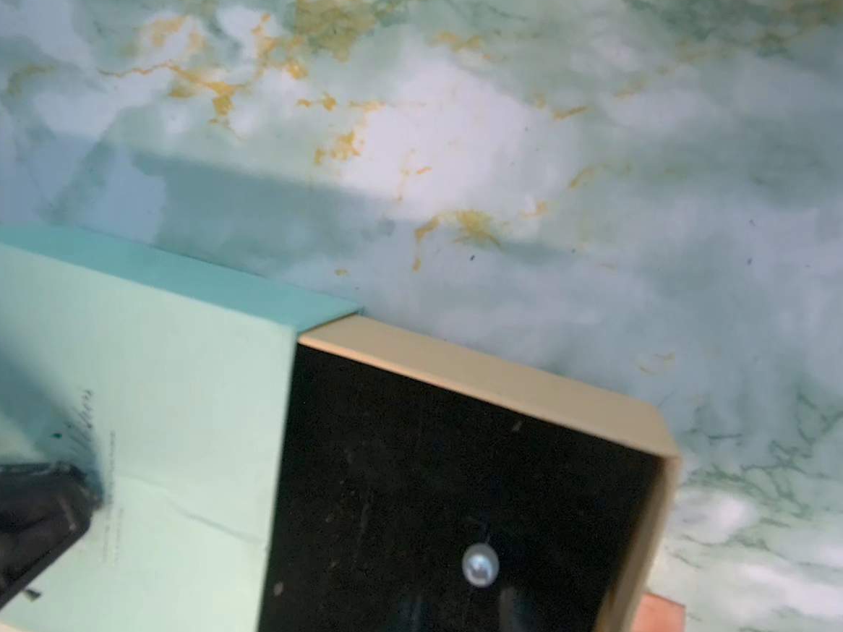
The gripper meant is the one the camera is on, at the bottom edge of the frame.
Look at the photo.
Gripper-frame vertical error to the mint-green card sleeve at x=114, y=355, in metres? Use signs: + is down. -0.038
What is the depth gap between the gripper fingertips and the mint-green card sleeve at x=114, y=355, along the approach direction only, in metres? 0.032
